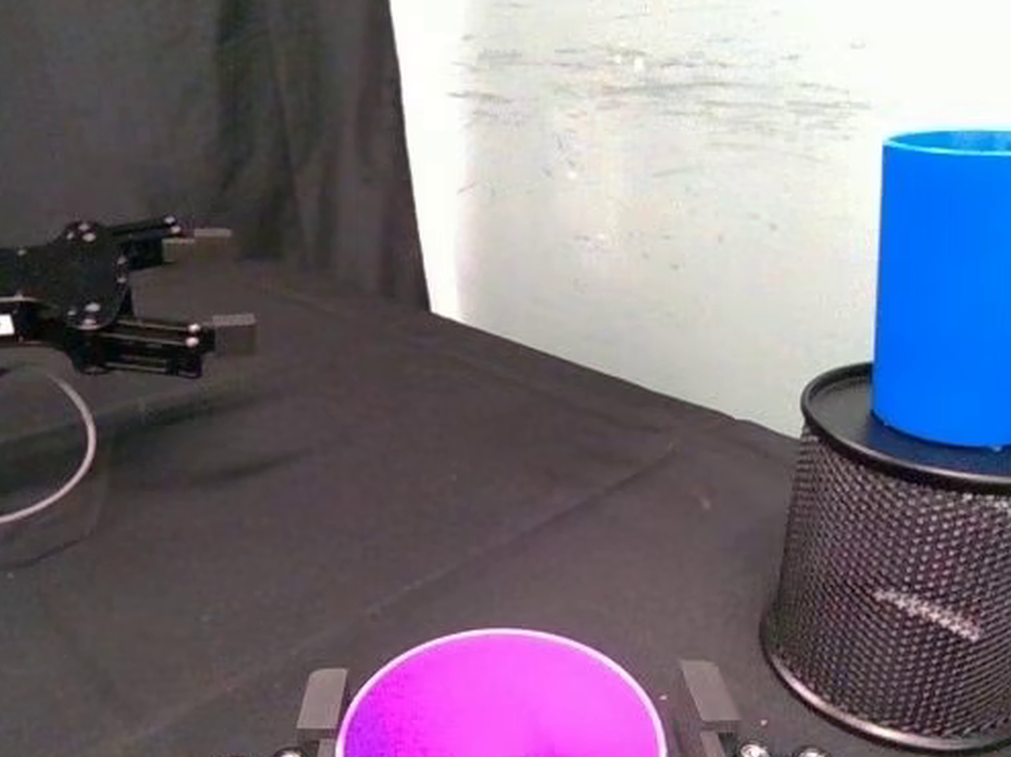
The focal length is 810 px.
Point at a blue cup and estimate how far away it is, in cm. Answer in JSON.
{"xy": [995, 219], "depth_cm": 19.7}
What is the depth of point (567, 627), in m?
0.311
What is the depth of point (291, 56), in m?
0.899
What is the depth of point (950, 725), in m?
0.246
